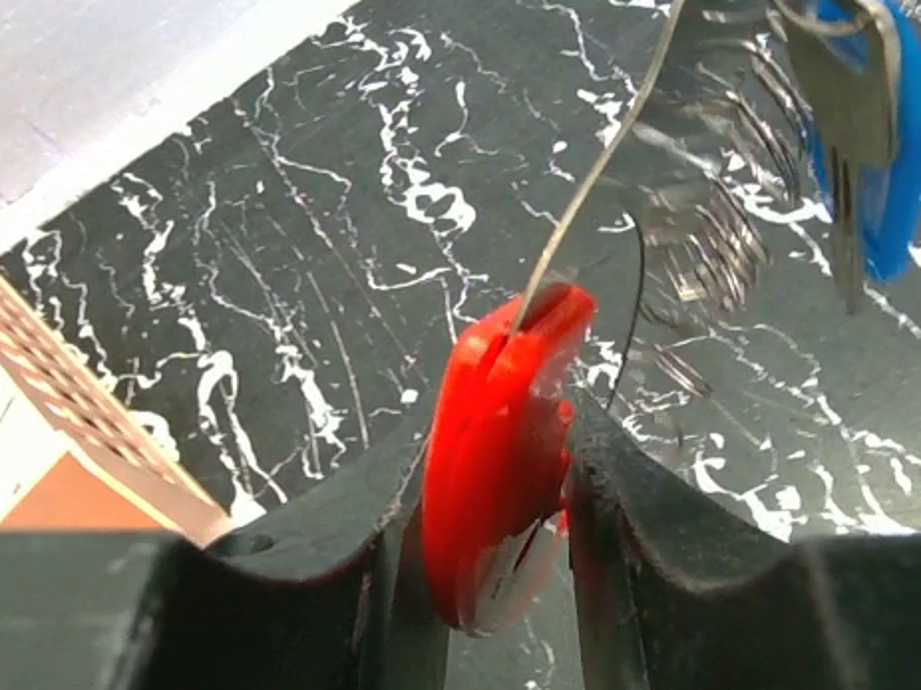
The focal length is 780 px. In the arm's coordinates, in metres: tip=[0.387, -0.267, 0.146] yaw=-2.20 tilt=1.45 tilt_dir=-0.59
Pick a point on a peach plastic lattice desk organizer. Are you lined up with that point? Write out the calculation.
Peach plastic lattice desk organizer: at (14, 442)
Where the gripper would land if it went straight down: (625, 580)
Error right in the image ≈ -0.233 m
Error up in the image ≈ 0.055 m
Image right, in the arm's axes = (cos(yaw), sin(yaw)) = (cos(-2.20), sin(-2.20)) = (-0.589, -0.808)
Image up, in the arm's axes = (-sin(yaw), cos(yaw)) = (0.808, -0.589)
Move = error right × image right + error up × image up = -0.233 × (-0.589, -0.808) + 0.055 × (0.808, -0.589) = (0.182, 0.156) m
New position = tip + move = (0.387, -0.267) + (0.182, 0.156) = (0.569, -0.111) m
Length of the move = √(0.182² + 0.156²) = 0.240 m
Lined up (within 0.02 m)? 0.240 ≥ 0.02, so no
